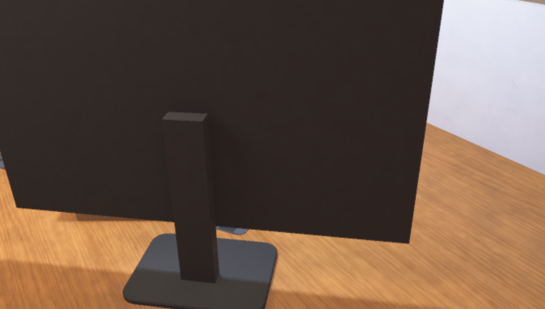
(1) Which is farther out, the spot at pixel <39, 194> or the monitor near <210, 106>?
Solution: the spot at pixel <39, 194>
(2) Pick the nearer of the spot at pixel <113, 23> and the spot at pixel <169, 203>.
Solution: the spot at pixel <113, 23>
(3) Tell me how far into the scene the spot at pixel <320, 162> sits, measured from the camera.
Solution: 68.6 centimeters
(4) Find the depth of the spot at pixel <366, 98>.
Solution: 63.6 centimeters
